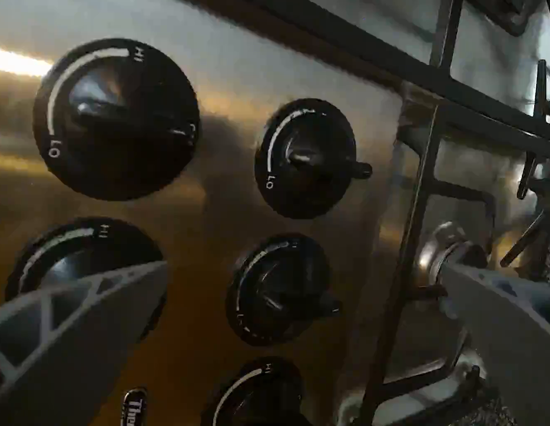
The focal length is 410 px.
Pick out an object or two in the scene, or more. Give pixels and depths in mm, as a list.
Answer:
- knobs [116,117]: 144 mm

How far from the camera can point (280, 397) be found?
24.2 centimetres

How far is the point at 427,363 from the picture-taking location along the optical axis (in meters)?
0.33

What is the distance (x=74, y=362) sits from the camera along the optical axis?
81mm

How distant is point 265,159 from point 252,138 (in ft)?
0.04

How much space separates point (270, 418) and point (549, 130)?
1.122ft

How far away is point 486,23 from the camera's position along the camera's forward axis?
299 millimetres

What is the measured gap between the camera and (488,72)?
32.1 cm

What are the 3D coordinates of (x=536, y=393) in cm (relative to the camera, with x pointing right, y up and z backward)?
(4.7, -3.4, -6.8)

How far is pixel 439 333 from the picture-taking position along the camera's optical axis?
0.34 meters

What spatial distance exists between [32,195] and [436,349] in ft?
1.04

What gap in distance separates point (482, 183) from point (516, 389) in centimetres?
28.3

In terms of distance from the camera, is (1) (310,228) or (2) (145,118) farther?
(1) (310,228)

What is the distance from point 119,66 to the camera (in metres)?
0.16

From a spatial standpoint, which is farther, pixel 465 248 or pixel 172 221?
pixel 465 248

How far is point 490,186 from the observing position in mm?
330

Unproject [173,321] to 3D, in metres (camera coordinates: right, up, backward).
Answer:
(-0.050, -0.054, -0.206)
